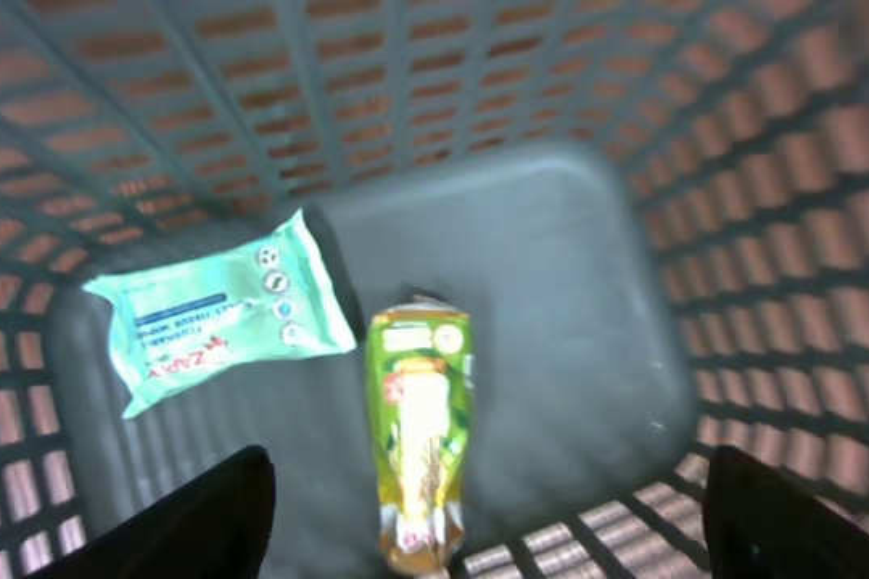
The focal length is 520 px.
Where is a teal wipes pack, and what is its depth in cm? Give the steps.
Location: (214, 312)
Endpoints: (109, 348), (329, 279)
Size in the image = sqrt((329 - 109)**2 + (348 - 279)**2) = 231 px
Real size ~ 12.6 cm
Depth = focal length * real size / size in the image = 520 * 12.6 / 231 = 28.4 cm
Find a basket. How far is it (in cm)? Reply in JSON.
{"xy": [776, 121], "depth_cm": 23.0}
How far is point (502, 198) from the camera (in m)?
0.350
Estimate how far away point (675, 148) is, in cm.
29.7
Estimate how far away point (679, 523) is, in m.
0.276
